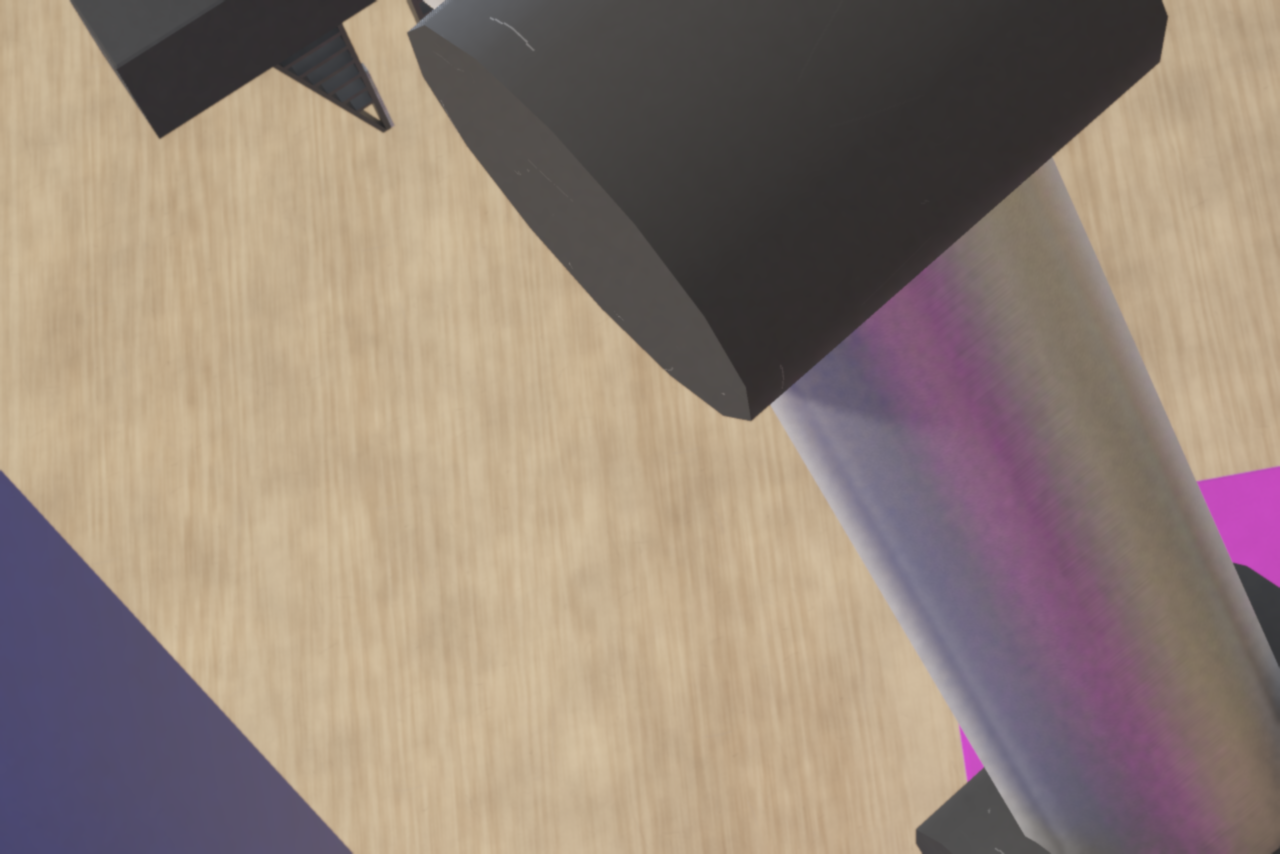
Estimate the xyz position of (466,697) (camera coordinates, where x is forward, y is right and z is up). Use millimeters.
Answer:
(2041, -105, -163)

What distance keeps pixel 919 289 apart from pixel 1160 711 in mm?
169

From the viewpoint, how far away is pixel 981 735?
812mm

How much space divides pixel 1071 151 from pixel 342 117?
1.605 ft

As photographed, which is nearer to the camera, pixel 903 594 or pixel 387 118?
pixel 903 594

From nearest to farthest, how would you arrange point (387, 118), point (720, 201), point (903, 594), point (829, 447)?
point (720, 201) → point (829, 447) → point (903, 594) → point (387, 118)

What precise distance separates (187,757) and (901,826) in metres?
0.79

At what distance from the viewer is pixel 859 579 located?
201.5 centimetres

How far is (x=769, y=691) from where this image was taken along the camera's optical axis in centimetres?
199.6

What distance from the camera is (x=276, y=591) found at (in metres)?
2.10

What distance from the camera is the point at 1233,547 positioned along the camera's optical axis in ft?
3.73

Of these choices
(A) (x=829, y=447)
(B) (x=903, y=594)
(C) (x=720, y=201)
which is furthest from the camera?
(B) (x=903, y=594)

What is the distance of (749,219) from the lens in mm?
615

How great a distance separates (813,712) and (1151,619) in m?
1.22

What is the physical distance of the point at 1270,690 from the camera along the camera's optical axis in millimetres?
830

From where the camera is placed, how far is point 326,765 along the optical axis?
6.700 ft

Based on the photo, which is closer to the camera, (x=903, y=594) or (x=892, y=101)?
(x=892, y=101)

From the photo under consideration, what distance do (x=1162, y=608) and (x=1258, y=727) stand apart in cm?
7.2

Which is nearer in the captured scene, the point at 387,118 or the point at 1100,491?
the point at 1100,491

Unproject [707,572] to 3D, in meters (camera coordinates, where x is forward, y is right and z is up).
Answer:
(2.040, 0.041, -0.088)

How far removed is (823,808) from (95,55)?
0.77m

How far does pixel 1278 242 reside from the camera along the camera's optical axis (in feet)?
6.73

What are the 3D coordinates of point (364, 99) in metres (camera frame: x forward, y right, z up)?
(1.065, -0.087, 0.103)
